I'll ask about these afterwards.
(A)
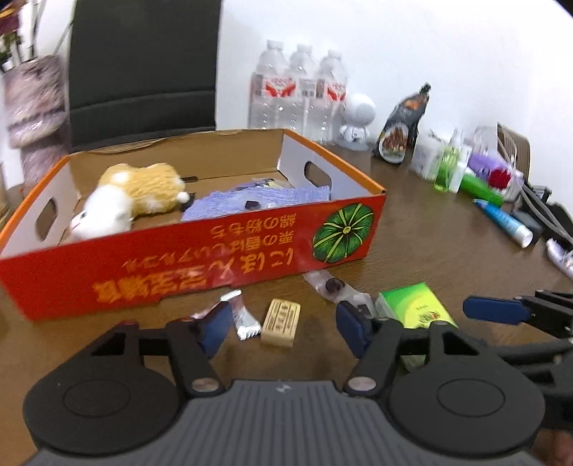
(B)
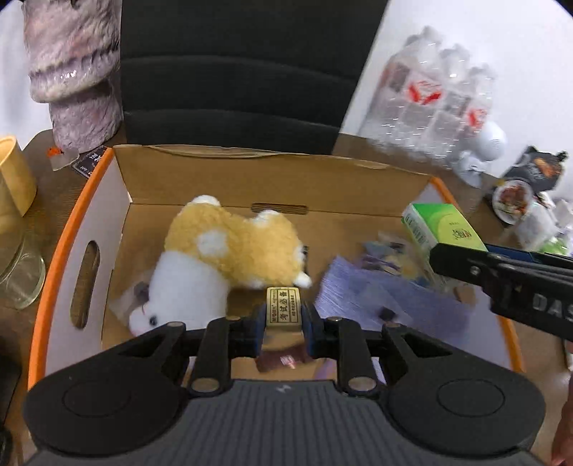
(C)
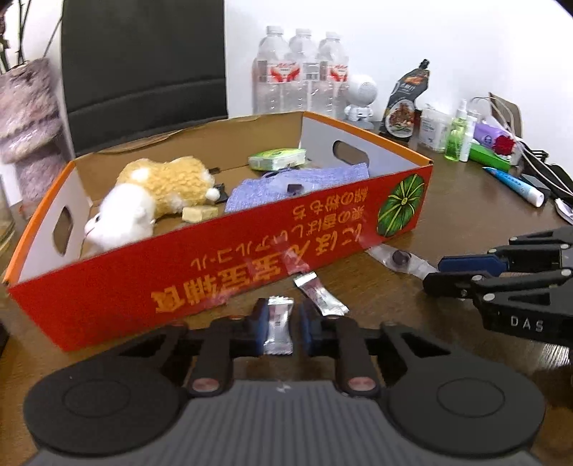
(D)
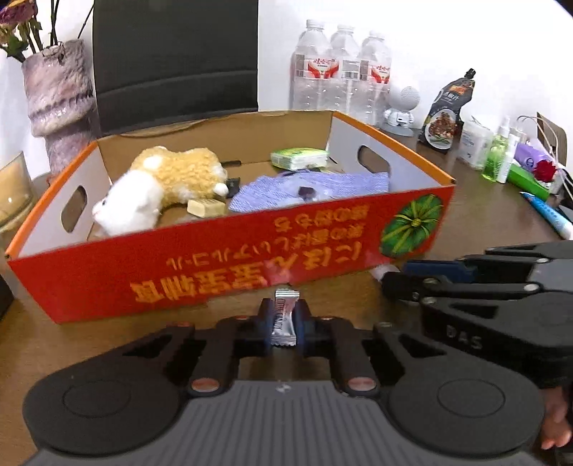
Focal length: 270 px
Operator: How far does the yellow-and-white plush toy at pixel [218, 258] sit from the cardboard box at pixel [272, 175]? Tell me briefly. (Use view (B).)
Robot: Roughly 105 mm in a straight line.
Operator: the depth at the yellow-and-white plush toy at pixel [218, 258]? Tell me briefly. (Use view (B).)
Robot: Estimated at 170 mm.
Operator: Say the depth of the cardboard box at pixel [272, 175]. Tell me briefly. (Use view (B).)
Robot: I'd estimate 241 mm.
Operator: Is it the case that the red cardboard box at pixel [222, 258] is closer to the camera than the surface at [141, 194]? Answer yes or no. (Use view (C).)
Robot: yes
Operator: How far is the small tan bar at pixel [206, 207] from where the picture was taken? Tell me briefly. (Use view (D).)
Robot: About 231 mm.
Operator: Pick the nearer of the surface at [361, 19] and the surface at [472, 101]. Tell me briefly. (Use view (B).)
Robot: The surface at [361, 19] is nearer.
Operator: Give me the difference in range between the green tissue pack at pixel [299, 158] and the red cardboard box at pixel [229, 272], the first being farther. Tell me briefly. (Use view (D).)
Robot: Just about 132 mm.
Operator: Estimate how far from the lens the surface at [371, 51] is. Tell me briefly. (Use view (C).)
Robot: Looks like 524 mm.
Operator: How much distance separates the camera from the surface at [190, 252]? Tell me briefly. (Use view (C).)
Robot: The depth is 137 mm.
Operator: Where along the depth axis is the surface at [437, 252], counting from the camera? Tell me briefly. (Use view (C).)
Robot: Close to 224 mm.
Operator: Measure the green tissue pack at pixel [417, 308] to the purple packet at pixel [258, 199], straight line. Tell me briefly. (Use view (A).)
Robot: The distance is about 195 mm.
